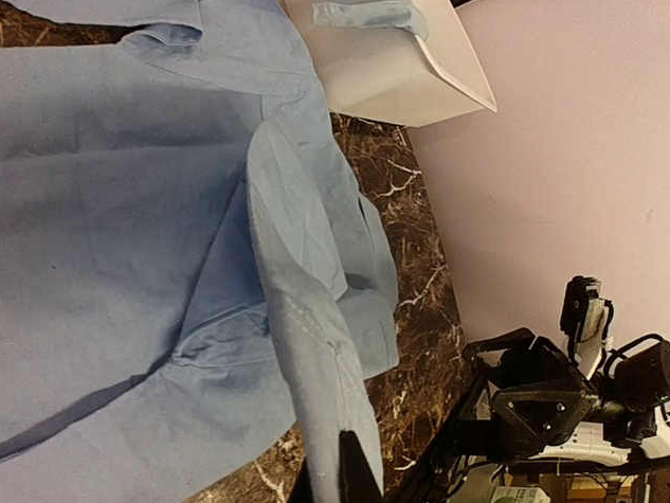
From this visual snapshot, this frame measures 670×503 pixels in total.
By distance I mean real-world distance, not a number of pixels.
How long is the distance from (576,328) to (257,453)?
0.939ft

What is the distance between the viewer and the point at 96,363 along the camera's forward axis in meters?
0.188

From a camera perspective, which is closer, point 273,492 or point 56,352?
point 56,352

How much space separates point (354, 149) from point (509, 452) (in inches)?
19.49

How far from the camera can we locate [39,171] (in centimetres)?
18.2

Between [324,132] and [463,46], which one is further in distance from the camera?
[463,46]

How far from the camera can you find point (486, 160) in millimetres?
641

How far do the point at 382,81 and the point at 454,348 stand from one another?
0.463 m

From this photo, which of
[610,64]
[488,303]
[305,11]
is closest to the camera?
[305,11]

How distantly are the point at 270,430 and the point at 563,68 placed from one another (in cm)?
70.8

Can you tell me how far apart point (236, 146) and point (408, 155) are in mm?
374

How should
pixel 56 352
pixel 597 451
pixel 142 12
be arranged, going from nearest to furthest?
pixel 56 352 < pixel 142 12 < pixel 597 451

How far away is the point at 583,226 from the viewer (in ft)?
1.822

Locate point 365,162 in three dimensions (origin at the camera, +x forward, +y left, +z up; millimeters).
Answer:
(497, -43, 124)

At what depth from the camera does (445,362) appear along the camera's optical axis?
0.570 meters

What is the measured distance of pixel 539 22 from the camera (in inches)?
20.06

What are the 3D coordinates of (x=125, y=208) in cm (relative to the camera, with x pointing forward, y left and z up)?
(23.1, 15.1, 3.2)

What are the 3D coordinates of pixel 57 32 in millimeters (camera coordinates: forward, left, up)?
(193, 220, 176)

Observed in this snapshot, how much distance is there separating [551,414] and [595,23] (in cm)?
65.1

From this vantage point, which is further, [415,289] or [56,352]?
[415,289]

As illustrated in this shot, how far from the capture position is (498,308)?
684 mm

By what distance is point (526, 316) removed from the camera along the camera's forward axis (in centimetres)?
65.0

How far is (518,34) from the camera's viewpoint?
1.772 ft
